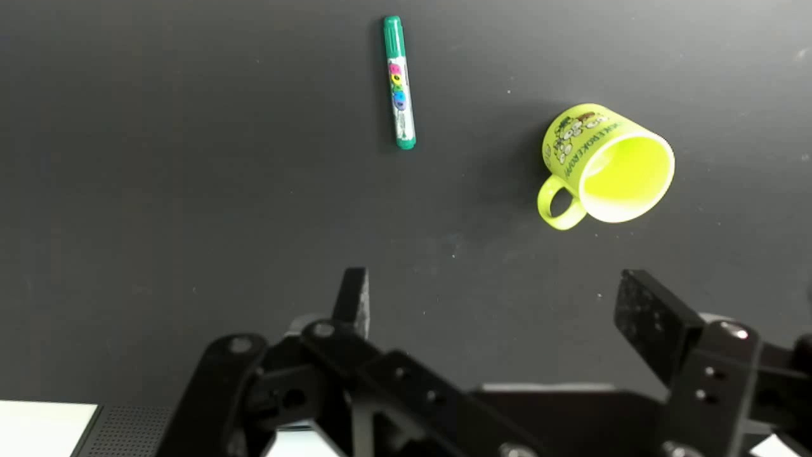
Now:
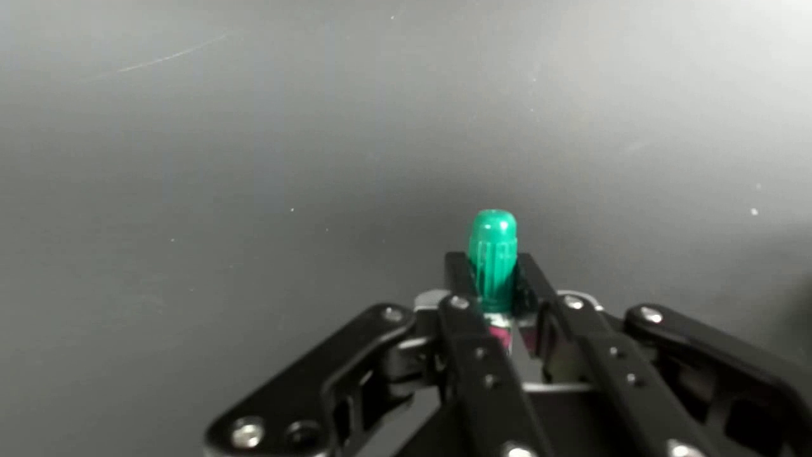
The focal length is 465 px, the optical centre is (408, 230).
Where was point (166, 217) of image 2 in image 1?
[174, 57]
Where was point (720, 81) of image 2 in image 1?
[501, 19]
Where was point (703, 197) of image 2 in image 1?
[487, 83]
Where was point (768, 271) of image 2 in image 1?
[513, 126]
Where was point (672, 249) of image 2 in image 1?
[469, 109]
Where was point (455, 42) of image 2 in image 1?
out of view
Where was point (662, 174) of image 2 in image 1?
[468, 67]
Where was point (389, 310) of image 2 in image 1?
on the gripper
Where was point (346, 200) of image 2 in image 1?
[292, 60]
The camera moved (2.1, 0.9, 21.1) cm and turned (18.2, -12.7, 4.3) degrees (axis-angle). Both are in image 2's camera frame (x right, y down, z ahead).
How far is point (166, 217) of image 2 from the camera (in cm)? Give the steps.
Same point in image 1: (174, 57)
Lens distortion: small
With the camera's turn undone = (174, 57) rotated by (-18.2, 12.7, -4.3) degrees = (296, 231)
Shift in x = 296 - 166 = 130 px
Pixels from centre = 296 - 408 = -112 px
Depth = (focal length * move right - pixels from centre * move ahead) / shift = (465 * 2.1 - (-112) * 21.1) / 130 = (976.5 - (-2363.2)) / 130 = 3339.7 / 130 = 25.7 cm
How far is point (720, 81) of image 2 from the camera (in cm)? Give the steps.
Same point in image 1: (501, 19)
Lens distortion: small
With the camera's turn undone = (501, 19) rotated by (-18.2, 12.7, -4.3) degrees = (591, 162)
Shift in x = 591 - 720 = -129 px
Pixels from centre = 591 - 408 = 183 px
Depth = (focal length * move right - pixels from centre * move ahead) / shift = (465 * 2.1 - 183 * 21.1) / (-129) = (976.5 - 3861.3) / (-129) = -2884.8 / (-129) = 22.4 cm
